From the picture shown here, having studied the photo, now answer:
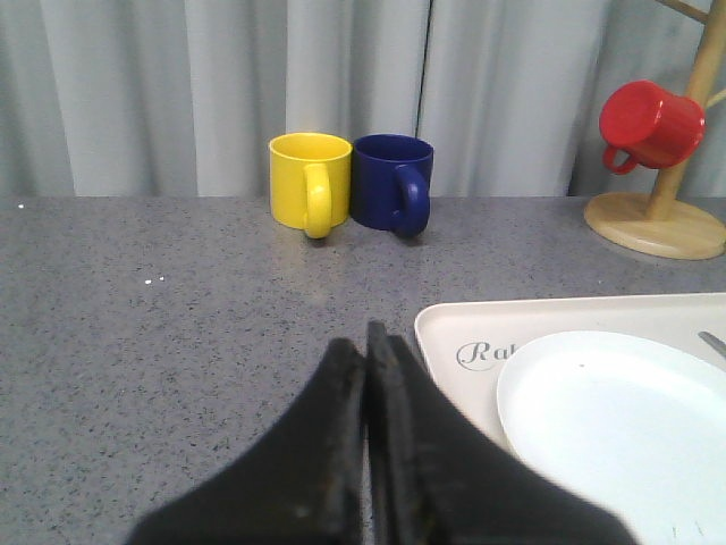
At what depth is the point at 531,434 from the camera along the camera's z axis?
1.180ft

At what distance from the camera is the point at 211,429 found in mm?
351

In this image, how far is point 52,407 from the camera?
0.362 metres

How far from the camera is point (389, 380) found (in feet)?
0.320

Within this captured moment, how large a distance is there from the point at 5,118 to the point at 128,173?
0.144m

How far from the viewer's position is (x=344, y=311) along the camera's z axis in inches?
18.39

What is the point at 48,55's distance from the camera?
0.582 m

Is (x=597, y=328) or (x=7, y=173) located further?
(x=7, y=173)

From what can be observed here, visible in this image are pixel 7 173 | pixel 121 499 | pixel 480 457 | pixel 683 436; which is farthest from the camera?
pixel 7 173

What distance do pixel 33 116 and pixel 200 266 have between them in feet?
0.971

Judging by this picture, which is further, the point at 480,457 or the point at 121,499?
the point at 121,499

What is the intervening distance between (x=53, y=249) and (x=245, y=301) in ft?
0.683

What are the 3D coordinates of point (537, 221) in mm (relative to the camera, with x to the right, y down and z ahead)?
(198, -29, 639)

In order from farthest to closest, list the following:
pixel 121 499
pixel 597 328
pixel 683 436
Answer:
pixel 597 328 → pixel 683 436 → pixel 121 499

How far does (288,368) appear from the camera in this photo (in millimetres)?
404

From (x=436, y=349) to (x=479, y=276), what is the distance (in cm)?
12.4

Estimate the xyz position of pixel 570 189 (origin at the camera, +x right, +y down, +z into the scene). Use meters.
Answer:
(0.266, -0.075, 0.721)

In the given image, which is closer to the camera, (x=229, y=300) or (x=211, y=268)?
(x=229, y=300)

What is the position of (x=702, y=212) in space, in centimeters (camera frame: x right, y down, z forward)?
(39.5, -4.0, 65.4)

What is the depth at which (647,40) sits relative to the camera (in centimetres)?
64.2

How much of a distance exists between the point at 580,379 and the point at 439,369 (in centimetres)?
10.2

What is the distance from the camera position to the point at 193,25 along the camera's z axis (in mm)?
560

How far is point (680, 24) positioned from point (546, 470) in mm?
536
